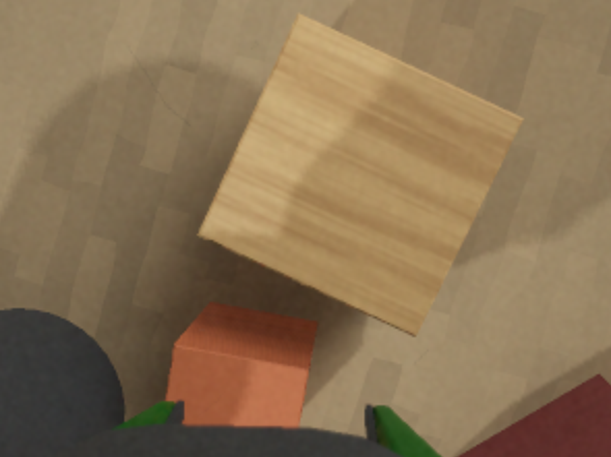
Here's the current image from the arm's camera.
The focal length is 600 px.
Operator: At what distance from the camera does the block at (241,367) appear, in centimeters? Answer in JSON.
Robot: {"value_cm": 15.0}
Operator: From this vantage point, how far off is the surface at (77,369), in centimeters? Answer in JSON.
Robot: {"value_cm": 17.2}
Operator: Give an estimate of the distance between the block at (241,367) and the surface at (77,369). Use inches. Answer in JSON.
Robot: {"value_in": 2.1}
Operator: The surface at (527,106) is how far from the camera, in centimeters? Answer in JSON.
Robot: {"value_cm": 16.9}
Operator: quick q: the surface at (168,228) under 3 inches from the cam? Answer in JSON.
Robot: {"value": false}
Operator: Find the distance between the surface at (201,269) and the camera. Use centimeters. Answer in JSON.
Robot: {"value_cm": 18.6}
